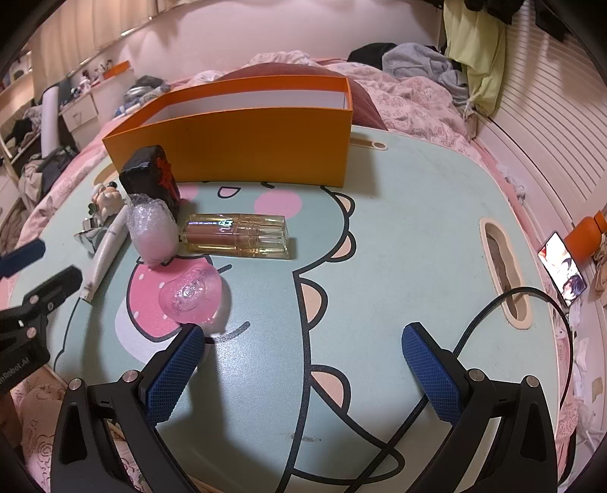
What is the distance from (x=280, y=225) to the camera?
0.134m

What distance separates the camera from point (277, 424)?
8.7 centimetres

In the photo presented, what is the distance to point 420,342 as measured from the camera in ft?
0.284

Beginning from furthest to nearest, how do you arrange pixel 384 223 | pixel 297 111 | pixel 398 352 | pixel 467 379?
pixel 384 223
pixel 297 111
pixel 398 352
pixel 467 379

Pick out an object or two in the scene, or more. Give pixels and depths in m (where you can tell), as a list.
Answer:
- green pillow (478, 49)
- small cartoon-printed lap table (398, 235): 0.151 m
- rumpled pink floral quilt (414, 102)

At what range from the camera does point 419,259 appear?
0.139m

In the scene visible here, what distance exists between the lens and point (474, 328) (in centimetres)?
10.9

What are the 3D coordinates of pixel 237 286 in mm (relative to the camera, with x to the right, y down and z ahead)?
(-38, 16, 130)

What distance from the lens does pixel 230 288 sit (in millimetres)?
129

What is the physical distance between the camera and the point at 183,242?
13.9 cm

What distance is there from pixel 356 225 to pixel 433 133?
45.3 centimetres

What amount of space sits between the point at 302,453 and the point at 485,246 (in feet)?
0.614

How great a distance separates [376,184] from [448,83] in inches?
35.95

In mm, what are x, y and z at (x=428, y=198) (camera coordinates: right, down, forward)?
(107, -50, 175)

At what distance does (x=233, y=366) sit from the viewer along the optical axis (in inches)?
4.06

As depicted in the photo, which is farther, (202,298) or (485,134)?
(485,134)

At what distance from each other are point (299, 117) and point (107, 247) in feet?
0.561

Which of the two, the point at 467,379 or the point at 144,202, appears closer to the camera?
the point at 467,379
